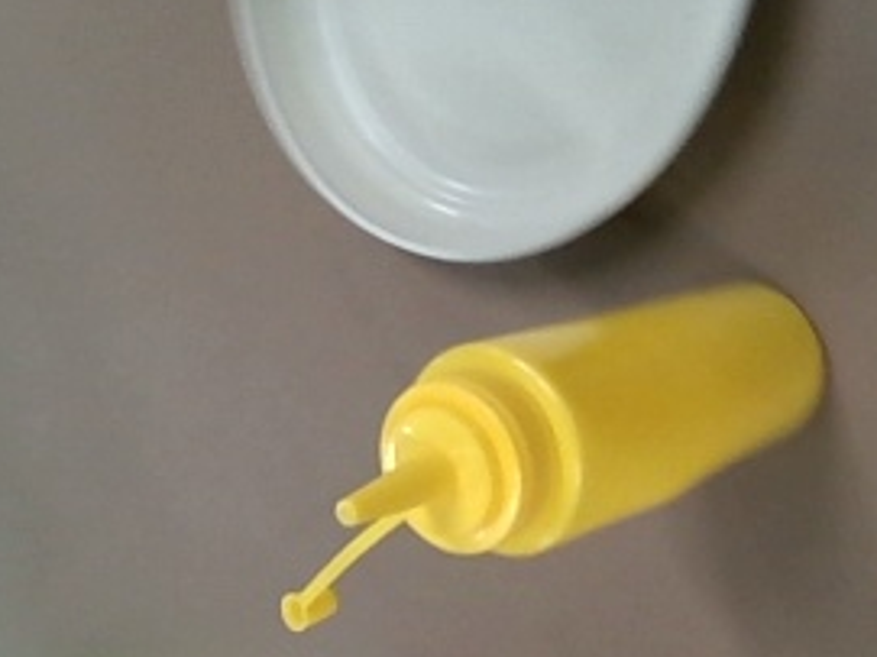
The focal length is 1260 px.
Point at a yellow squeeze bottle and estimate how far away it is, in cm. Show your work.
Position in the image: (545, 435)
Edges: (505, 338), (570, 538)
Size in pixels = √((570 - 505)² + (538 - 338)²) = 210 px
True size ≈ 4.4 cm
Depth = focal length × true size / size in pixels = 1260 × 4.4 / 210 = 26.4 cm
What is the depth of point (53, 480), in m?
0.615
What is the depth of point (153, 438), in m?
0.562
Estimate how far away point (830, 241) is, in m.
0.352
